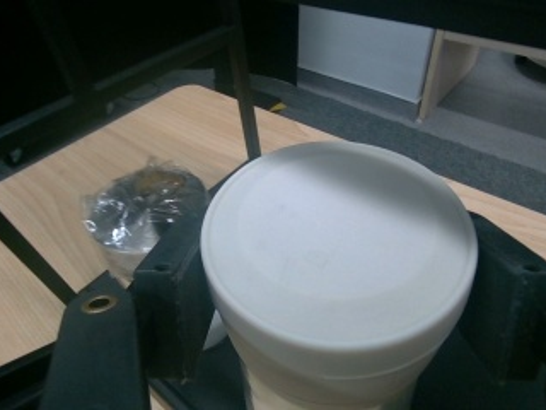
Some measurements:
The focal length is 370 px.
<question>The jar at (x=340, y=257) closer than the spot at pixel (x=16, y=303)?
[A] No
[B] Yes</question>
<answer>[B]</answer>
<question>i need the depth for the spot at pixel (x=487, y=151)
[A] 1351 mm
[B] 1977 mm
[C] 924 mm</question>
<answer>[A]</answer>
<question>Who's closer to the camera, the spot at pixel (x=521, y=21) or the spot at pixel (x=161, y=108)?
[A] the spot at pixel (x=161, y=108)
[B] the spot at pixel (x=521, y=21)</question>
<answer>[B]</answer>
<question>depth from camera for the spot at pixel (x=338, y=41)
[A] 2240 mm
[B] 1577 mm</question>
<answer>[B]</answer>
